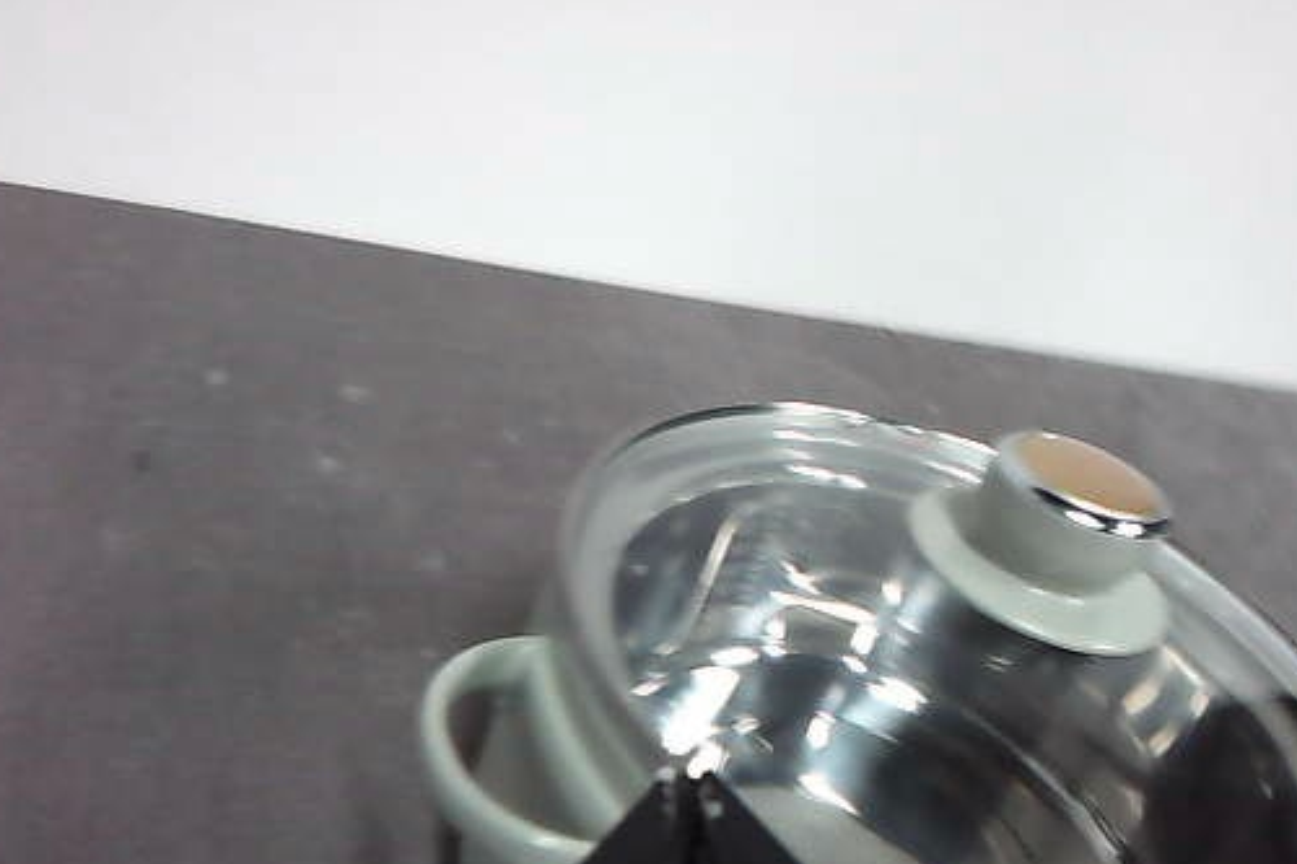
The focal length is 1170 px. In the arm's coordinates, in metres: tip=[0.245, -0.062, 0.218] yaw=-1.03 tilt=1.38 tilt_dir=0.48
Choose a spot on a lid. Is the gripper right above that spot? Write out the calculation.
Lid: pixel (826, 701)
Spot straight below the gripper: below the image
Error right in the image ≈ 0.093 m
Error up in the image ≈ 0.231 m
Image right, in the arm's axes = (cos(yaw), sin(yaw)) = (cos(-1.03), sin(-1.03)) = (0.515, -0.857)
Image up, in the arm's axes = (-sin(yaw), cos(yaw)) = (0.857, 0.515)
Move = error right * image right + error up * image up = 0.093 * (0.515, -0.857) + 0.231 * (0.857, 0.515) = (0.246, 0.039) m
Goal = tip + move = (0.245, -0.062) + (0.246, 0.039) = (0.491, -0.023) m
Length of the move = sqrt(0.246^2 + 0.039^2) = 0.249 m
Lined up (within 0.02 m)? 0.249 >= 0.02, so no
